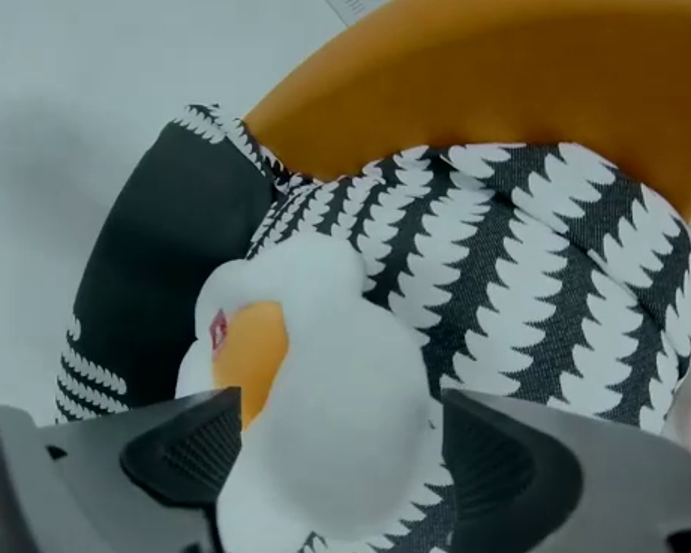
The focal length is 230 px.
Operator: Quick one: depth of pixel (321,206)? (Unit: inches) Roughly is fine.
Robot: 12 inches
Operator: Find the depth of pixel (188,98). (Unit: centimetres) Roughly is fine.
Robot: 34 centimetres
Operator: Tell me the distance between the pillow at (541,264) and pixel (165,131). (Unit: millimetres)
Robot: 565 millimetres
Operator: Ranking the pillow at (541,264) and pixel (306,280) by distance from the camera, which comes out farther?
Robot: pixel (306,280)
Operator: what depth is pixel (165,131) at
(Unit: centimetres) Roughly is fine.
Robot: 31 centimetres
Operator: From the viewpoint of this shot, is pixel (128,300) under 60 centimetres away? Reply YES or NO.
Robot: YES
